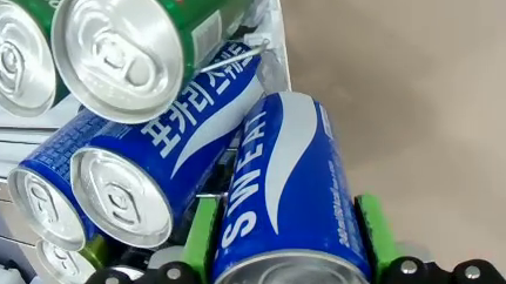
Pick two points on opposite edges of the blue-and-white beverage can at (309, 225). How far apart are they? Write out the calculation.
Physical span: about 4.4 cm
Endpoints: (223, 215), (361, 232)
Span in pixels = sqrt((361 - 223)^2 + (232 - 215)^2) = 139 px
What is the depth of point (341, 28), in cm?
26.7
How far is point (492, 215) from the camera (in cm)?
31.3
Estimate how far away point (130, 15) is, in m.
0.129
